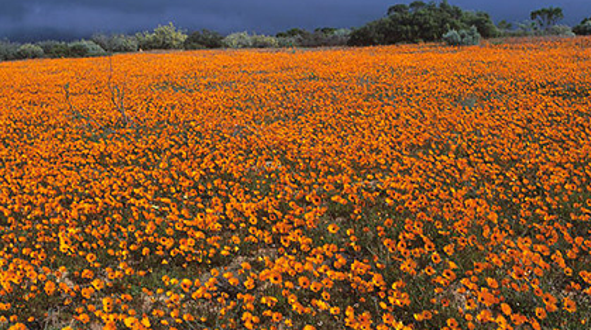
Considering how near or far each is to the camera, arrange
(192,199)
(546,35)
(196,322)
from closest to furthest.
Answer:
1. (196,322)
2. (192,199)
3. (546,35)

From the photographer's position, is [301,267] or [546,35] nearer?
[301,267]

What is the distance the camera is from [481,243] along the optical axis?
19.3ft

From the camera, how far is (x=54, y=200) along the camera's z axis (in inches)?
305

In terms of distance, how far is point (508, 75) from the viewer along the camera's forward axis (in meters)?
19.8

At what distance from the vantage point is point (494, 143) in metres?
10.0

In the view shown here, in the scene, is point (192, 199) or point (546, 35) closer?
point (192, 199)

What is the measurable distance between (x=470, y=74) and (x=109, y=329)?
2009 centimetres

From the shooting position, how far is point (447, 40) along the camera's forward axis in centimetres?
4059

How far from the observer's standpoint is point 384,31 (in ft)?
159

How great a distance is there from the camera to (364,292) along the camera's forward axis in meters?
5.10

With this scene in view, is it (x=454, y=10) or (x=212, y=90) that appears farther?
(x=454, y=10)

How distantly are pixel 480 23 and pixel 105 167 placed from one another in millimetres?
48327

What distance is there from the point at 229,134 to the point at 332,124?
110 inches

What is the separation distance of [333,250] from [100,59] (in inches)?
1484

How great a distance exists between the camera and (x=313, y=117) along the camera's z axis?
13.4 metres

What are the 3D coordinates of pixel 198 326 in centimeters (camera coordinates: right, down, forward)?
(-100, 165, 458)

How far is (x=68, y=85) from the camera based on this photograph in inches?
934

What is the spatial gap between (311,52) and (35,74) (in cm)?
2023

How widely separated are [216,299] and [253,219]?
1.69m

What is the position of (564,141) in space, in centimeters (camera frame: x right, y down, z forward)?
(585, -50, 991)

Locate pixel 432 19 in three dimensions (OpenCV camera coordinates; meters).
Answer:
(13.68, -14.52, 46.44)

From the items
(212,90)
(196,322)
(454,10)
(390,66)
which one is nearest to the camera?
(196,322)
